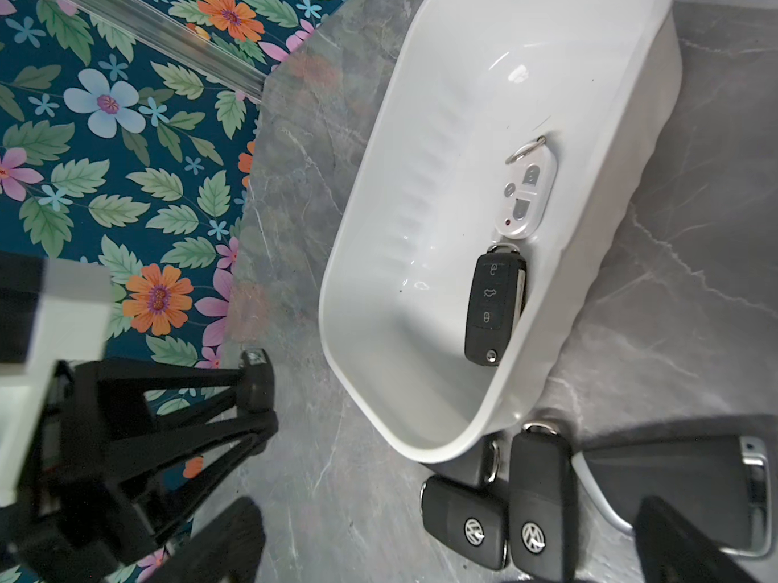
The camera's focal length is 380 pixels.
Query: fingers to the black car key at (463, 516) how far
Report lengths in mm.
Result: ~136 mm
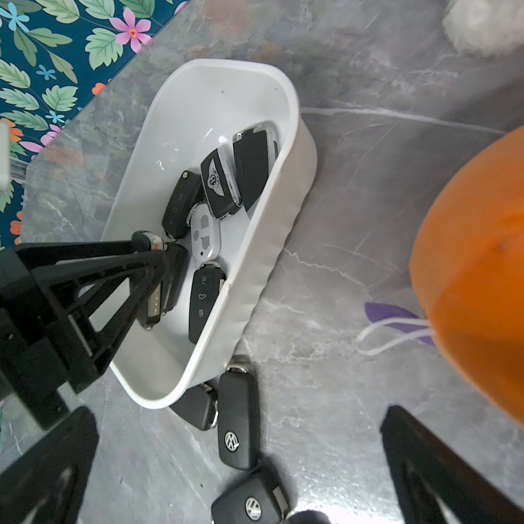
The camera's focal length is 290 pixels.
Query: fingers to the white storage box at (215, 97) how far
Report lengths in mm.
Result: ~251 mm
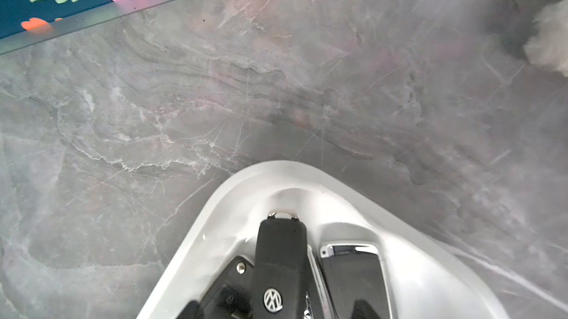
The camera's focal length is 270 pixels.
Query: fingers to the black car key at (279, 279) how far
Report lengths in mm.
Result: ~73 mm
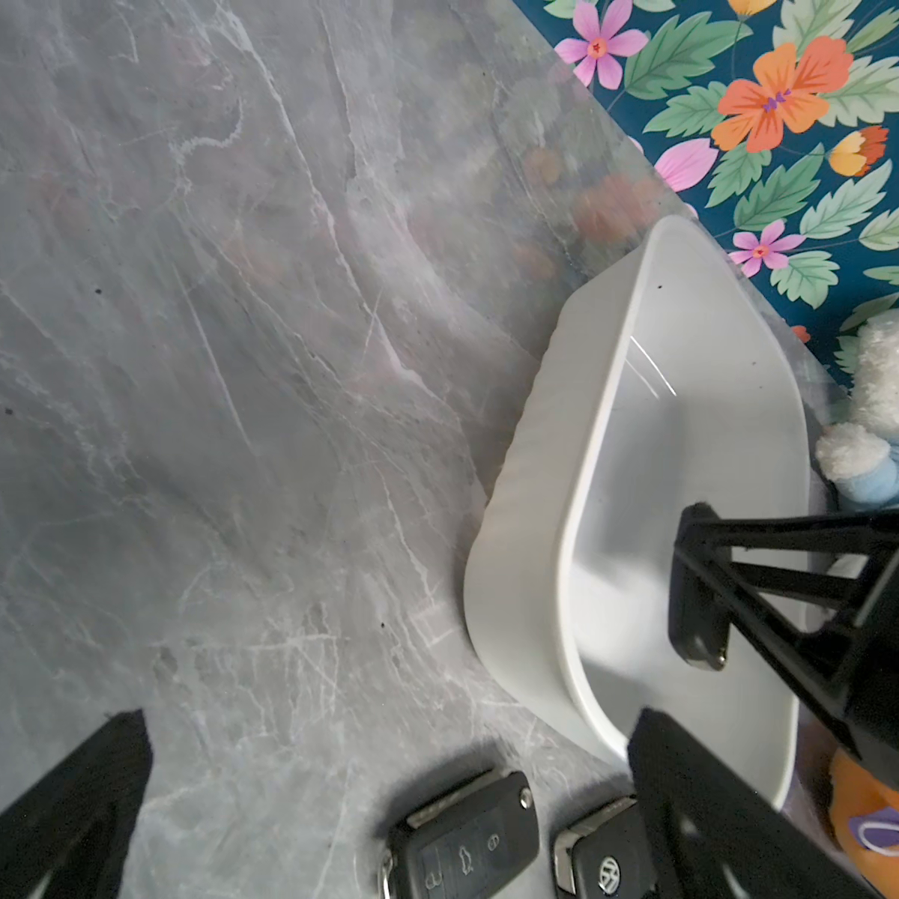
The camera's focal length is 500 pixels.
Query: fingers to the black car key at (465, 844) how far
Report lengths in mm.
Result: ~118 mm
